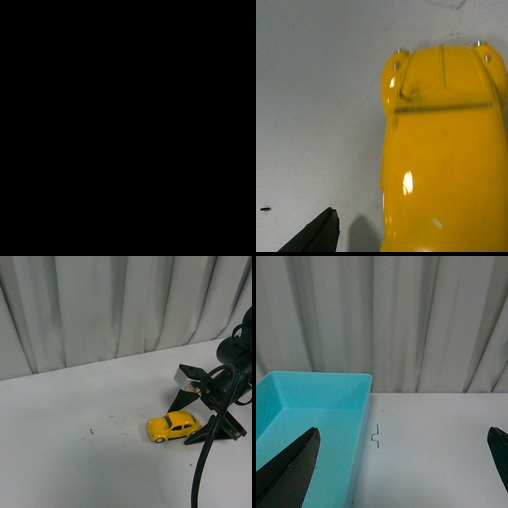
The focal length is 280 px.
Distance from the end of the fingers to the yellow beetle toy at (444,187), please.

The separation between the fingertips and the yellow beetle toy at (444,187) measures 2.4 centimetres.

